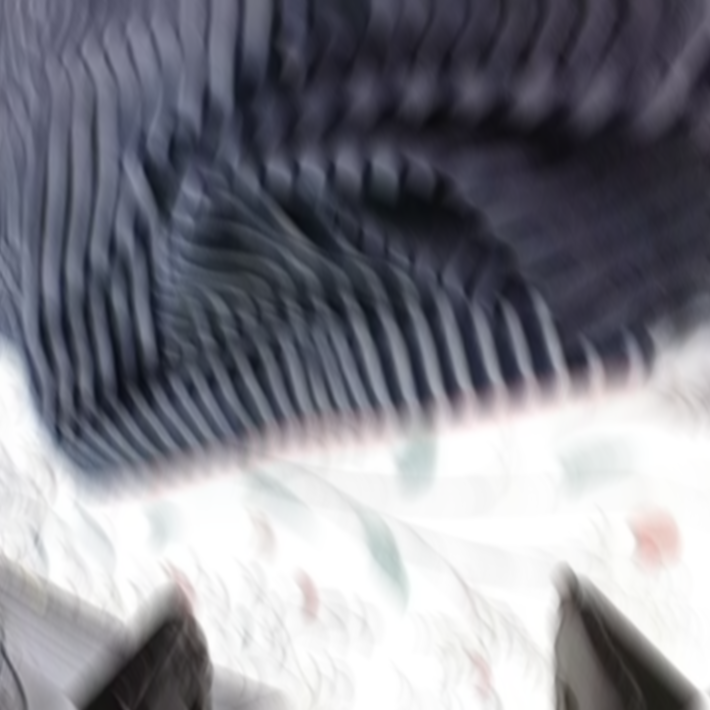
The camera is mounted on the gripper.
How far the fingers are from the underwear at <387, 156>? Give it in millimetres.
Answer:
74 mm.
